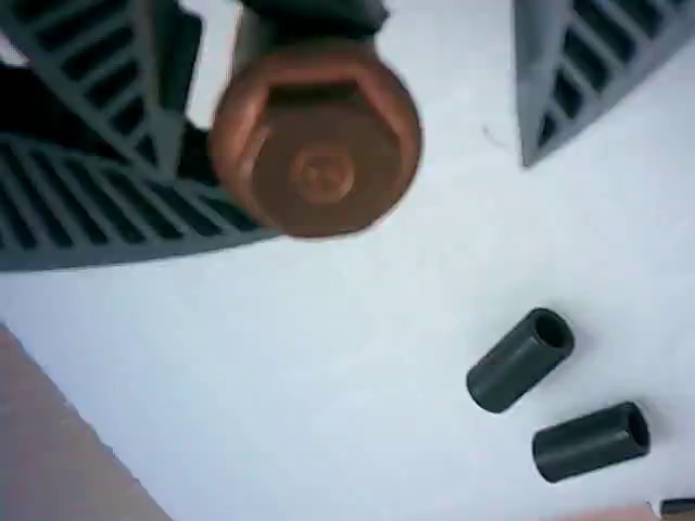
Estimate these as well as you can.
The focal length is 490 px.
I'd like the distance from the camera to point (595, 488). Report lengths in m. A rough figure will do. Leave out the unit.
0.28
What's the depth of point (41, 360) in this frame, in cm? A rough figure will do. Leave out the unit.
23
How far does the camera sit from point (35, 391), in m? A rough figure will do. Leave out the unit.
0.23
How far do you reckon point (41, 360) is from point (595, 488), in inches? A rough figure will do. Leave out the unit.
12
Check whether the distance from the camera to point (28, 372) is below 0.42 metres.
yes
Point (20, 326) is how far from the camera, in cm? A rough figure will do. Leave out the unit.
24
